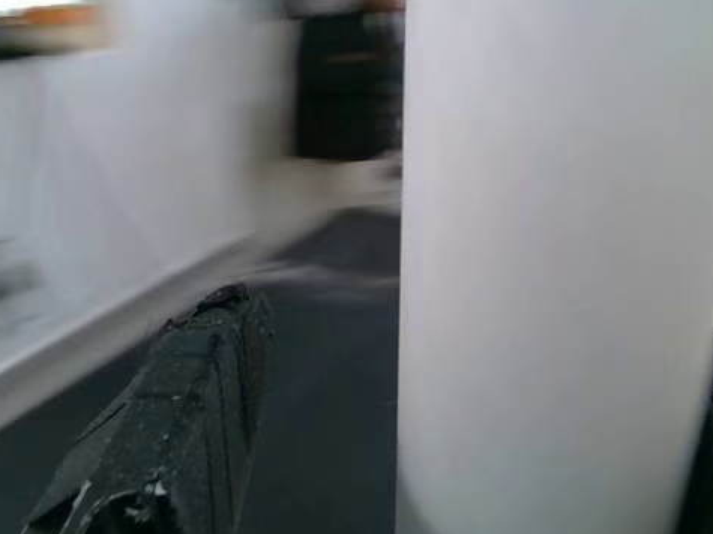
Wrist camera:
In this image, the depth of the point at (433, 15) is roughly two inches.
The Euclidean distance from the point at (418, 11) to the point at (601, 431) measures two inches.
The point at (433, 15) and the point at (569, 507) sit about two inches from each other.
